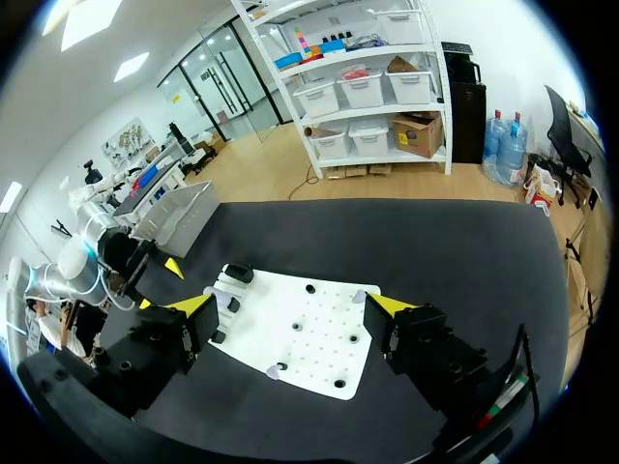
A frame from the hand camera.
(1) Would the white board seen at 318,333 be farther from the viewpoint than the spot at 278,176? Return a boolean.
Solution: False
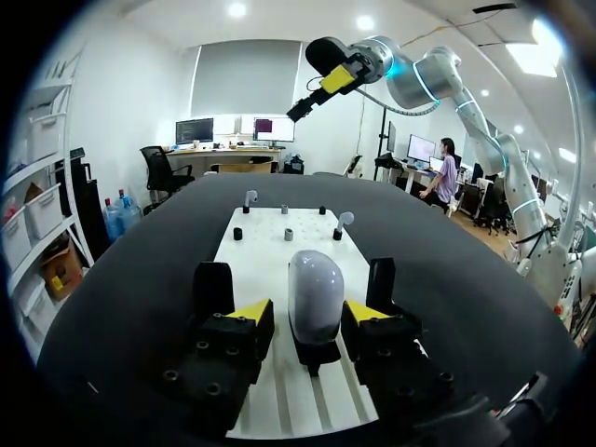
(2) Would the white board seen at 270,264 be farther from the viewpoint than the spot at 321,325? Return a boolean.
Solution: True
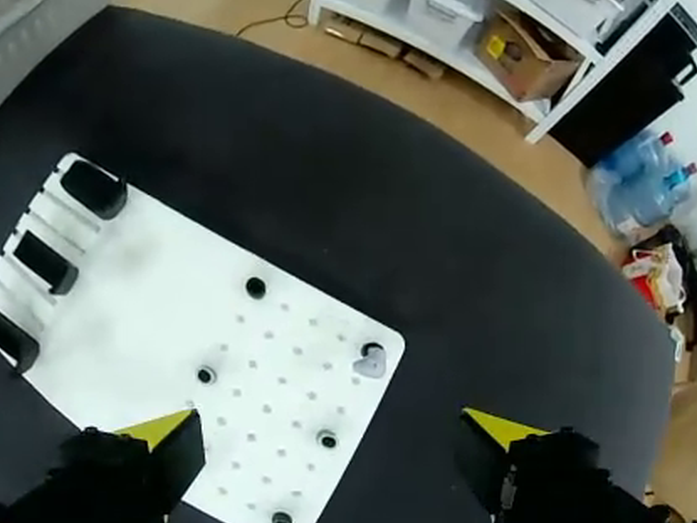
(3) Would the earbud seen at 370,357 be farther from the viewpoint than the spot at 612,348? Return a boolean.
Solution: False
